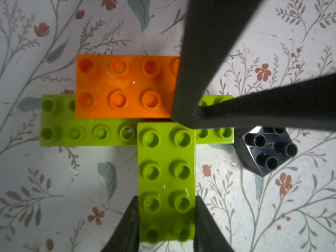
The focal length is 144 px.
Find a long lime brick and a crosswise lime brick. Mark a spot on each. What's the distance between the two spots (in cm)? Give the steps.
Long lime brick: at (89, 132), depth: about 8.5 cm
Crosswise lime brick: at (166, 168), depth: about 7.7 cm
Difference across the image: about 4.8 cm
Depth difference = 8.5 - 7.7 = 0.8 cm
Total distance = sqrt(difference across the image^2 + depth difference^2) = sqrt(4.8^2 + 0.8^2) = 4.9 cm
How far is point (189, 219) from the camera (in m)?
0.08
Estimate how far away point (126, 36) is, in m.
0.11
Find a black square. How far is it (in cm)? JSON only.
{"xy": [268, 147], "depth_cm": 9.8}
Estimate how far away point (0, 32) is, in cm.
10.5
